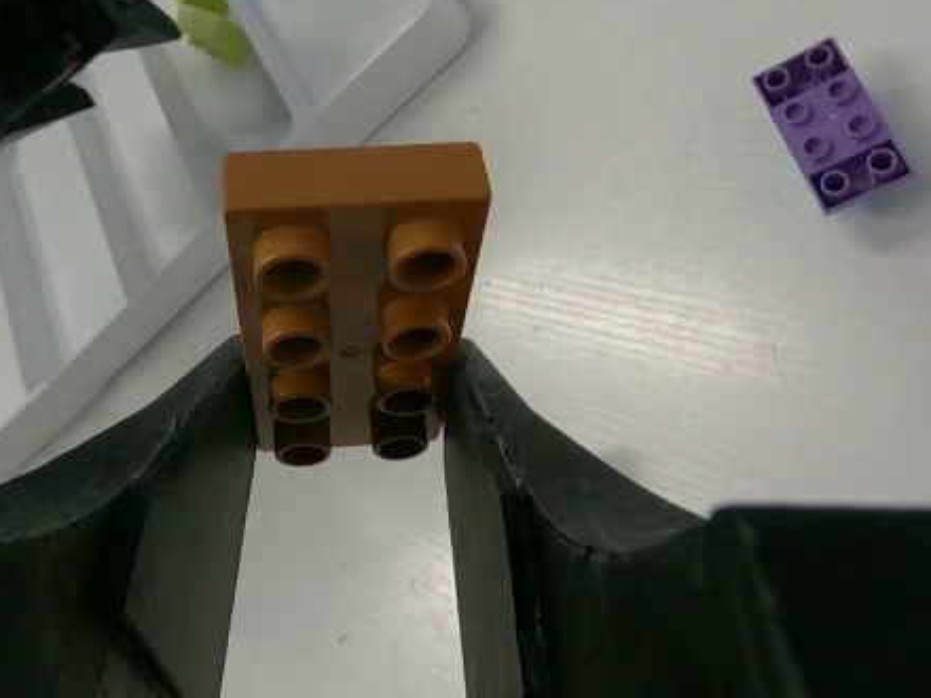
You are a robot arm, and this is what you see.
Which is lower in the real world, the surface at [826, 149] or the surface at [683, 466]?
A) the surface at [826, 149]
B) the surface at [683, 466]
B)
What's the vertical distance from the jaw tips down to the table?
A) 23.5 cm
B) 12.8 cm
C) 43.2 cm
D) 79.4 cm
A)
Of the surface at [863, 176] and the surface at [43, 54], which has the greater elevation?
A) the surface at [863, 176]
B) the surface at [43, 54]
B)
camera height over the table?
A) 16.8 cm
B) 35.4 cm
B)
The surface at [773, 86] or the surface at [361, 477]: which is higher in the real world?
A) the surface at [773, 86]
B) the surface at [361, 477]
A)
